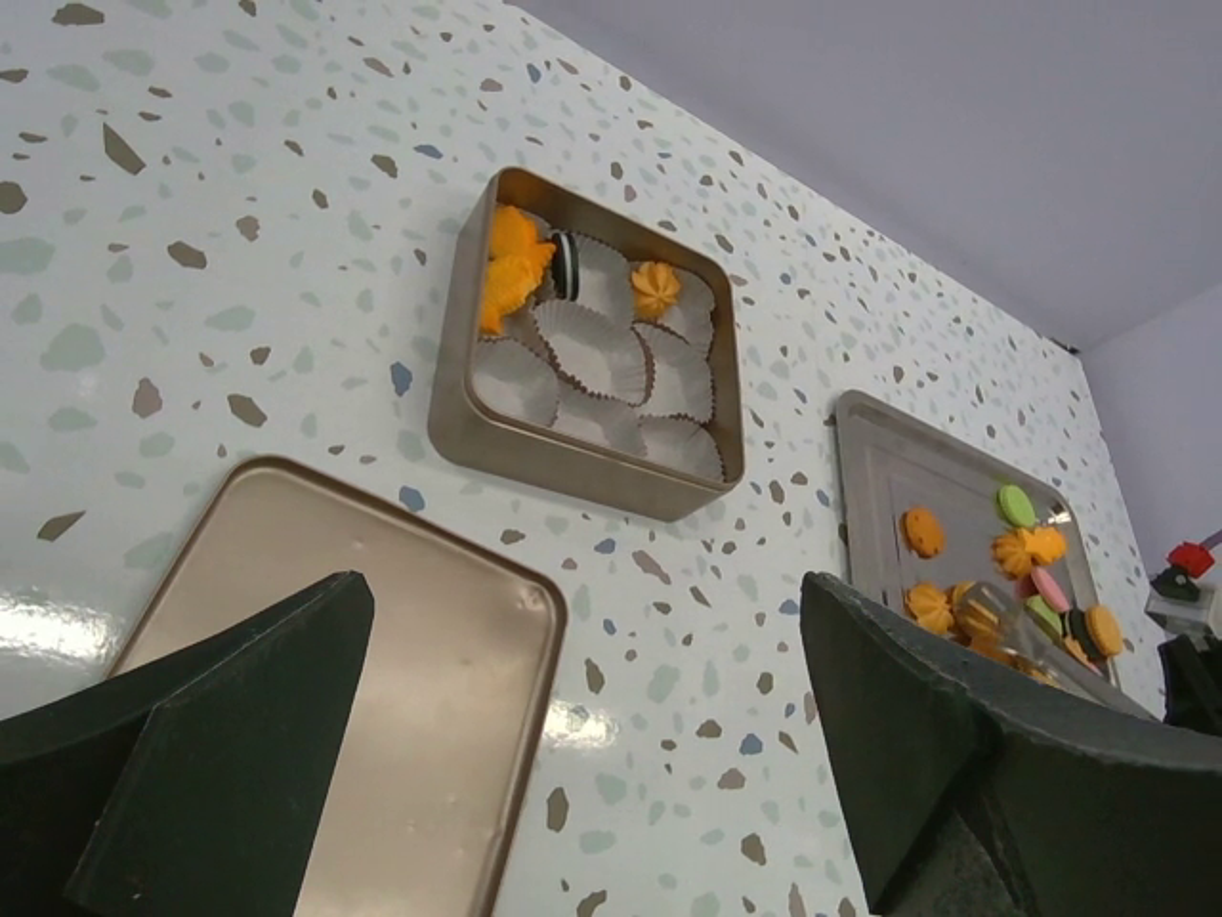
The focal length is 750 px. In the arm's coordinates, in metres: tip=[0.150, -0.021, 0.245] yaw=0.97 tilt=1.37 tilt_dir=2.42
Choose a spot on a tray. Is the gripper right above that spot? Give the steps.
Tray: pixel (478, 438)
Where the gripper would land: (324, 737)
Gap right in the picture ~ 0.045 m
Gap up in the picture ~ 0.147 m
Picture right, in the arm's axes = (cos(yaw), sin(yaw)) = (cos(0.97), sin(0.97)) = (0.565, 0.825)
Picture up, in the arm's axes = (-sin(yaw), cos(yaw)) = (-0.825, 0.565)
Move = gap right * picture right + gap up * picture up = 0.045 * (0.565, 0.825) + 0.147 * (-0.825, 0.565) = (-0.096, 0.120) m
New position = tip + move = (0.150, -0.021) + (-0.096, 0.120) = (0.054, 0.099) m
Distance to move = sqrt((-0.096)**2 + 0.120**2) = 0.154 m
Lined up (within 0.02 m)? 0.154 >= 0.02, so no
